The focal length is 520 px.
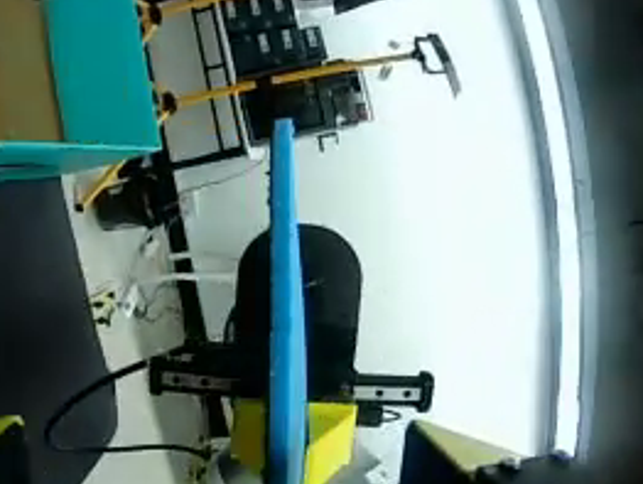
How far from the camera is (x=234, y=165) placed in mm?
3153

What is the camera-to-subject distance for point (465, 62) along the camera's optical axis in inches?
120.44

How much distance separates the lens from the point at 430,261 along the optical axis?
10.531ft

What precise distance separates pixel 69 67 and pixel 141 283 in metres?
2.192

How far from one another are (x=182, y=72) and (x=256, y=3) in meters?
0.719

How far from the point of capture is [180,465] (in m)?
2.767

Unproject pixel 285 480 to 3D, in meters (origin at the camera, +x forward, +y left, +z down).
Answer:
(0.107, 0.006, 0.053)

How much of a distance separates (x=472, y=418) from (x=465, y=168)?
1680mm

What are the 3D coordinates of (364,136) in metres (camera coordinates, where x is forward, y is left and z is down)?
(3.094, -0.272, -0.633)

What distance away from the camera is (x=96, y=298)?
85.27 inches

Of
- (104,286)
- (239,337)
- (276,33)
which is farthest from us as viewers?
(276,33)

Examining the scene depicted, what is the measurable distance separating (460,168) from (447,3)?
3.456 ft

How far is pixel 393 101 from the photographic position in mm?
3072

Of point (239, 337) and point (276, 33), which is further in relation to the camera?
point (276, 33)

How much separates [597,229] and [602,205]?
15.5cm

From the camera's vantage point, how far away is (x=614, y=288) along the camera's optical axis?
3.010 meters

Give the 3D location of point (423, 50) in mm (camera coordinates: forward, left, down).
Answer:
(2328, -515, -899)

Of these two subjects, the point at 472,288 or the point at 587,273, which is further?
the point at 472,288

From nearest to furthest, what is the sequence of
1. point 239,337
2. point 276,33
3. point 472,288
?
1. point 239,337
2. point 276,33
3. point 472,288

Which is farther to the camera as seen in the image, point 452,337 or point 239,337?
point 452,337

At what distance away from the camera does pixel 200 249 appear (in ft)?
10.579

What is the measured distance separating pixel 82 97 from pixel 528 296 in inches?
125.00

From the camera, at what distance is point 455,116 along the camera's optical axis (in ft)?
10.157
